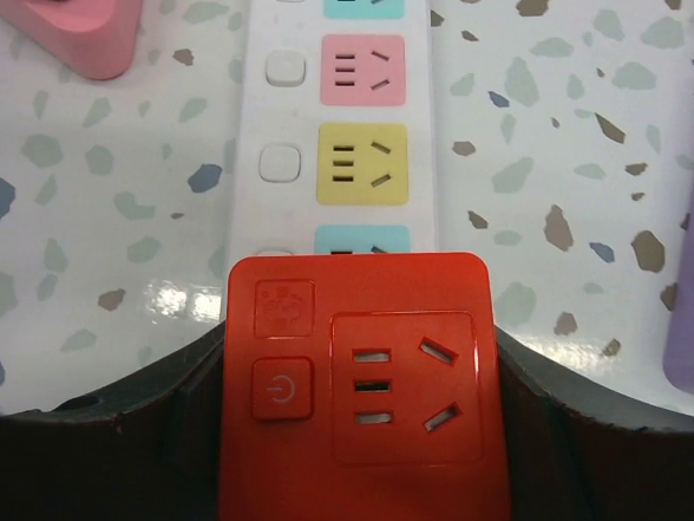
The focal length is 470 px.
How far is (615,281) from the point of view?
0.19m

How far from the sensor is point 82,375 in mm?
185

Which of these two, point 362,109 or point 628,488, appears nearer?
point 628,488

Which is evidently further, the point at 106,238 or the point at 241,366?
the point at 106,238

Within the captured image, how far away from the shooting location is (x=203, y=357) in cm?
10.1

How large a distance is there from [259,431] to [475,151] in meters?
0.16

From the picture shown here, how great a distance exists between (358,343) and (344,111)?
0.11m

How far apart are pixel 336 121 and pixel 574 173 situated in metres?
0.11

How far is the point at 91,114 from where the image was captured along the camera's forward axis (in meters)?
0.22

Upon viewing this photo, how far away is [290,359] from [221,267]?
0.11 metres

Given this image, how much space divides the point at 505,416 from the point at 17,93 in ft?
0.82

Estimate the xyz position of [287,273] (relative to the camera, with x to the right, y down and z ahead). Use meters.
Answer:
(-0.013, 0.003, 0.103)

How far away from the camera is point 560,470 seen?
6.7 centimetres

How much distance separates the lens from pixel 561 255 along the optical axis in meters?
0.20

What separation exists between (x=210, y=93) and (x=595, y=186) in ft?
0.60

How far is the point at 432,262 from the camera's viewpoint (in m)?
0.10

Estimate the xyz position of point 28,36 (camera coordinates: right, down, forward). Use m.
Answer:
(-0.145, -0.102, 0.215)

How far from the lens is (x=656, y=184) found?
0.20 metres

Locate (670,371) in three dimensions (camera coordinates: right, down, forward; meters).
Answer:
(0.130, 0.044, 0.179)

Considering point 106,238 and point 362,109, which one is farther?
point 106,238

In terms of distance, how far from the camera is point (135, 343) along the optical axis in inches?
7.40

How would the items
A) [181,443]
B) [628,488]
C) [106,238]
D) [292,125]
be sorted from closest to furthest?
[628,488] < [181,443] < [292,125] < [106,238]

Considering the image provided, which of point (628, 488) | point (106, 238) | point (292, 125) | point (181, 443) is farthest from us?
point (106, 238)
